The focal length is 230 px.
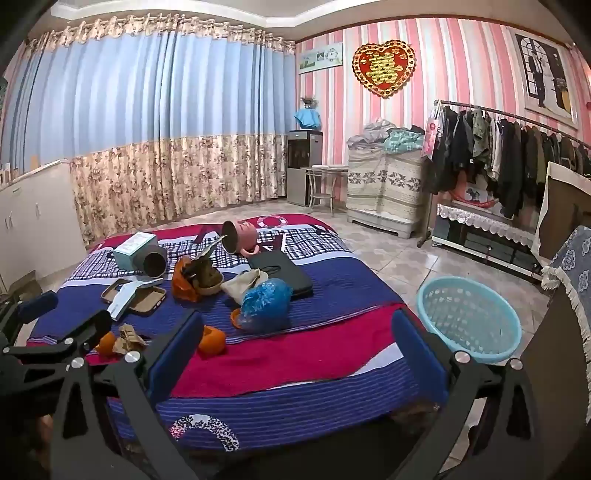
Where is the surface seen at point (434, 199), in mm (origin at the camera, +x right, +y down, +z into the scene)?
(1366, -422, 1938)

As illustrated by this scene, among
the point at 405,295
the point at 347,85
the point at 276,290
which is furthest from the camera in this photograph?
the point at 347,85

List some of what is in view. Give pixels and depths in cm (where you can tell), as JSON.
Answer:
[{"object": "black flat case", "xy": [281, 271], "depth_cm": 43.0}, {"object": "blue bag", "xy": [264, 303], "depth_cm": 29.1}, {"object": "clothes rack", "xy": [499, 155]}, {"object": "light blue basket", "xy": [469, 318], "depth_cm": 41.3}, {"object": "peel", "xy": [212, 340], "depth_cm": 25.6}]

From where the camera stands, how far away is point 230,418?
178 millimetres

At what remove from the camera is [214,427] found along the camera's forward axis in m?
0.16

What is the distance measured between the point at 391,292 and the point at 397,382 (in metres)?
0.20

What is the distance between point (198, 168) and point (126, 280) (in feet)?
7.79

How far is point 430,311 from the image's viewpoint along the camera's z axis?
44.8 cm

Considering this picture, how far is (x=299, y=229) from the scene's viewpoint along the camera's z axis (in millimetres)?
640

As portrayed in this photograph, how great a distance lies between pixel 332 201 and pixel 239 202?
4.021 ft

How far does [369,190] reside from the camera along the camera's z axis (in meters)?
2.12

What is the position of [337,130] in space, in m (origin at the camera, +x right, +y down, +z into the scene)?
(0.536, -1.471, 2.698)

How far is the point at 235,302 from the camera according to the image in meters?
0.36

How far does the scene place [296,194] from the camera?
309.1 cm

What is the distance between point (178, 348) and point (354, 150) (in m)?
2.35

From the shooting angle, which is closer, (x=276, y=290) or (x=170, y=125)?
(x=276, y=290)

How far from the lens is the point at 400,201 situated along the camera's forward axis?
192.9 centimetres

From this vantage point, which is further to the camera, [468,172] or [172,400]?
[468,172]
